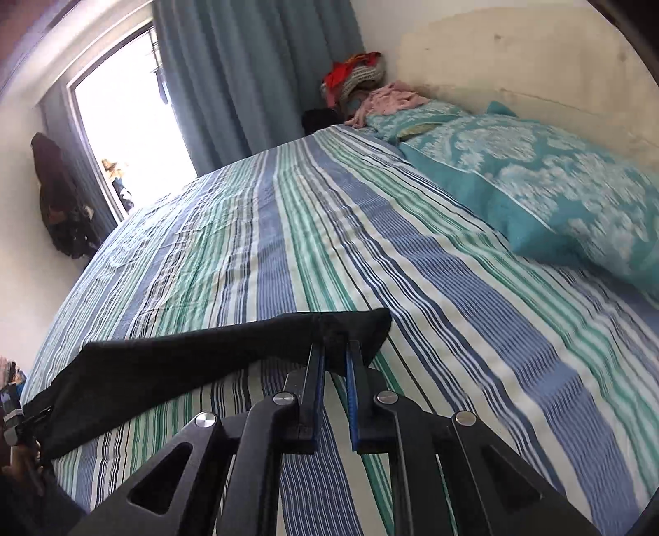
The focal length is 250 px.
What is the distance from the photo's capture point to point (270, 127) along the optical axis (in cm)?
159.9

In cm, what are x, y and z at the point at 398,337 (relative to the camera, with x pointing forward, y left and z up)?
(21.9, -5.9, -4.7)

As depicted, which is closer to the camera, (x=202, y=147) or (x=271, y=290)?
(x=271, y=290)

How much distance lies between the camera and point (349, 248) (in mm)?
349

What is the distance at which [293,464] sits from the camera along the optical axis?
0.153m

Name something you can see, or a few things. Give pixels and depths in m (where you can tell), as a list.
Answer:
- curtain [255,83]: 1.350 m
- pants [206,363]
- striped bed [371,231]: 0.369 m

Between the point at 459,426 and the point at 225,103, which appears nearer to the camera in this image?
the point at 459,426

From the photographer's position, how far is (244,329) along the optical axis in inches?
7.32

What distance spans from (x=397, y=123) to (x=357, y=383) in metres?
0.813

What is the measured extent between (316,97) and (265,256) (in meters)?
1.894

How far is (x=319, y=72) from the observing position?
149.6 centimetres

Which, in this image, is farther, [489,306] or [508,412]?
[489,306]

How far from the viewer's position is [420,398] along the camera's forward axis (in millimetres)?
170

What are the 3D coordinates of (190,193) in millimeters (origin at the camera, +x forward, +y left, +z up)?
(952, 638, 402)

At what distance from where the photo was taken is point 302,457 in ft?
0.512

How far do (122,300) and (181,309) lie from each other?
0.243m

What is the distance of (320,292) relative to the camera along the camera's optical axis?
29.5 cm

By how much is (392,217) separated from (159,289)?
1.448 ft
